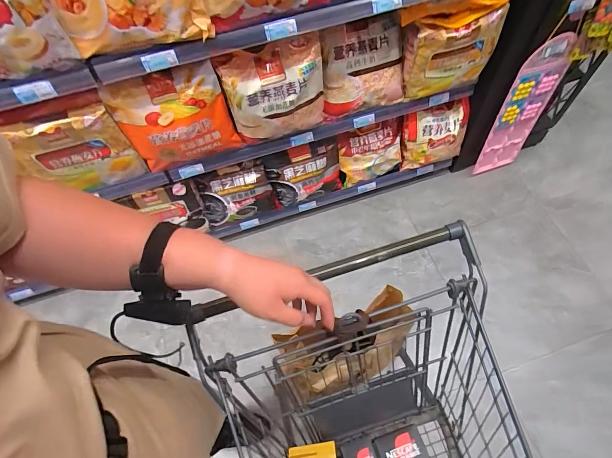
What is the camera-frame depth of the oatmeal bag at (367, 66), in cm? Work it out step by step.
Opposite edges: (395, 12), (325, 119)
True span parallel to the image plane ≈ 43.7 cm
Span in the image = √((395 − 325)² + (119 − 12)²) = 128 px
Focal length ≈ 340 px
Depth = focal length × true span / span in the image = 340 × 43.7 / 128 = 116.1 cm
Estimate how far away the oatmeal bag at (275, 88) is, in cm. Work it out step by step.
Opposite edges: (221, 86), (322, 60)
True span parallel to the image plane ≈ 33.1 cm
Span in the image = √((322 − 221)² + (86 − 60)²) = 104 px
Depth = focal length × true span / span in the image = 340 × 33.1 / 104 = 108.2 cm
